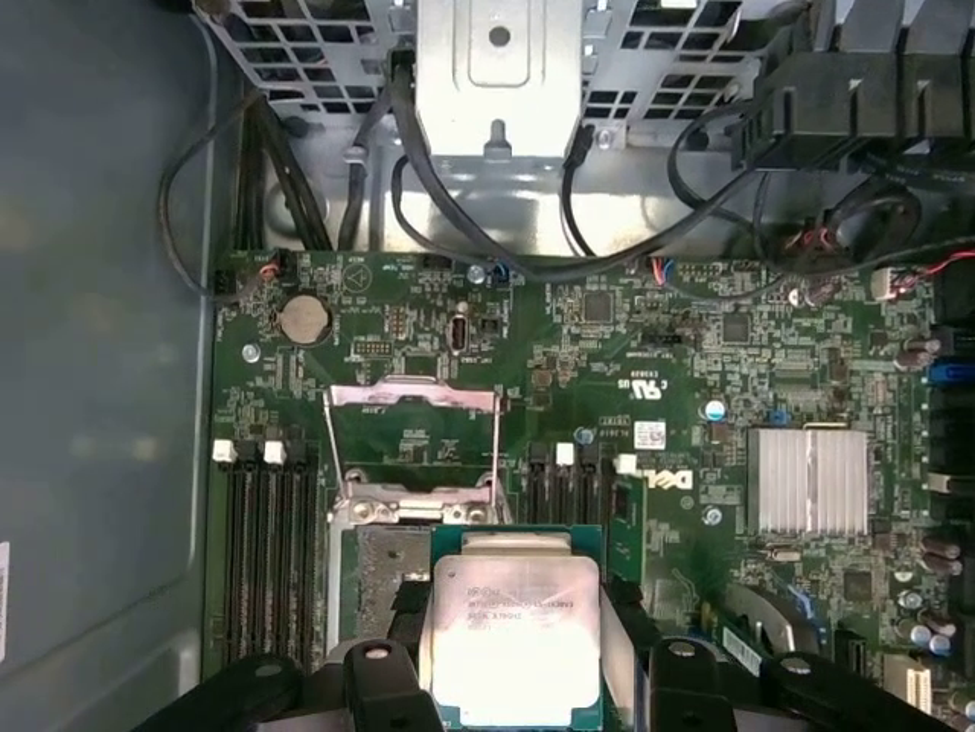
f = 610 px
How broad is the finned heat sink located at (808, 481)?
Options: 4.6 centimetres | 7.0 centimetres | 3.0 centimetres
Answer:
4.6 centimetres
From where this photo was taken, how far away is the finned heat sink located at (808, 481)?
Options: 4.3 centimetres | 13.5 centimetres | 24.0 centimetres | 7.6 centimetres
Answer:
24.0 centimetres
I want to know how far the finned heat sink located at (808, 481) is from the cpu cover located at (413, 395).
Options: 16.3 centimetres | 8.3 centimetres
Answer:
16.3 centimetres
